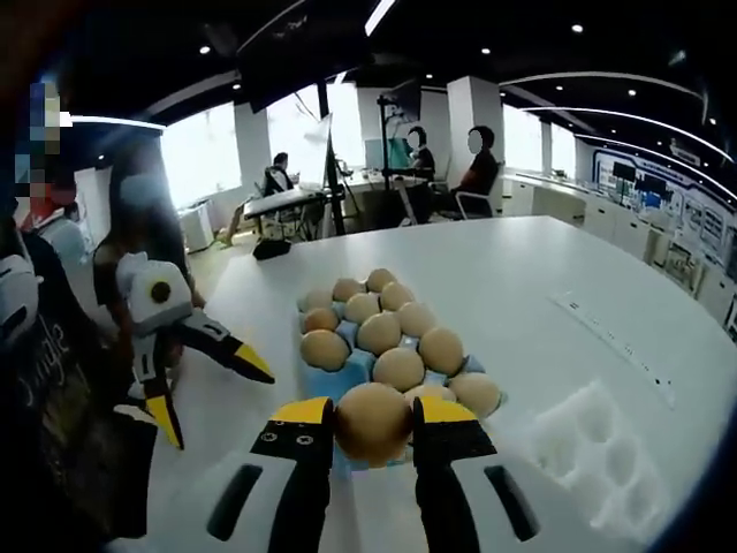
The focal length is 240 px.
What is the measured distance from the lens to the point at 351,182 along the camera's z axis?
2.210 m

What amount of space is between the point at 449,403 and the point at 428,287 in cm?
29.9

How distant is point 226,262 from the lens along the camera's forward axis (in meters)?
2.741

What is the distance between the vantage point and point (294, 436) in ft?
0.221

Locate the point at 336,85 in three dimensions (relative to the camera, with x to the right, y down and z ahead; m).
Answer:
(-0.688, -3.819, 3.442)

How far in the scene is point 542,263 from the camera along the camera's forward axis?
0.440 metres

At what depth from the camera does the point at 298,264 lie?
0.516 metres

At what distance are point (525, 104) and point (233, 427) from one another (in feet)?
22.587

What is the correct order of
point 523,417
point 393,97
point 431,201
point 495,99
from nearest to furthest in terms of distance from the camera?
point 523,417 < point 393,97 < point 431,201 < point 495,99

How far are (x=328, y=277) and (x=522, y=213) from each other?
10.377 ft

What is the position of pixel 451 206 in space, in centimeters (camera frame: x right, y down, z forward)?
(69.7, -69.3, 198.2)

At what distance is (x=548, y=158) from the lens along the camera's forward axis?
4.604 meters

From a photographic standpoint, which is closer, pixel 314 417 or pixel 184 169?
pixel 314 417

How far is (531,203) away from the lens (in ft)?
8.042

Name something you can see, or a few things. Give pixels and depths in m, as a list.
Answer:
- egg tray (346,375): 0.207 m

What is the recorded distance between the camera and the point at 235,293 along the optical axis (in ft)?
1.385

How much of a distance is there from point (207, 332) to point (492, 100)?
16.538 feet

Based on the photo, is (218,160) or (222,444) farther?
(218,160)
